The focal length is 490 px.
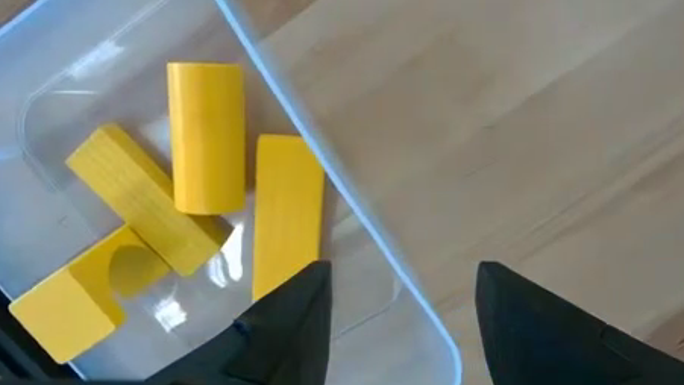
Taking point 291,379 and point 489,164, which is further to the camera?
point 489,164

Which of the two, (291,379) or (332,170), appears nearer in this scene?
(291,379)

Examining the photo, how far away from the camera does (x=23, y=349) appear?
0.241 m

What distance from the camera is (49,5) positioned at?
8.65 inches

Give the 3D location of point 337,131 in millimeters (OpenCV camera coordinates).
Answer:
(-2, -28, 229)

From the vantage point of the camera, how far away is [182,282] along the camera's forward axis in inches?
9.79

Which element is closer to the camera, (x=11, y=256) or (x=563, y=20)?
(x=563, y=20)

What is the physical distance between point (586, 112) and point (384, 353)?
0.156m

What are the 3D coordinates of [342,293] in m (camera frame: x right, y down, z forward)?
(0.000, 0.051, 0.248)

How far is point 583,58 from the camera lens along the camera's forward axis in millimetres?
217

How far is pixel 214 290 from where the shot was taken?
0.249 m

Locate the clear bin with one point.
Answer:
(387, 273)

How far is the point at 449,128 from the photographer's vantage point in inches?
8.93

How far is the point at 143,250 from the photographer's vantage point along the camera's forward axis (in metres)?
0.223

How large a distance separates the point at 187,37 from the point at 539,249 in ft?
0.634

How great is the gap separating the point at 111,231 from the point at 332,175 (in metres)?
0.111

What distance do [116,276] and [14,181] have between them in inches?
3.19

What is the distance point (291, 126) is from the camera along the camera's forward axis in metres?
0.228
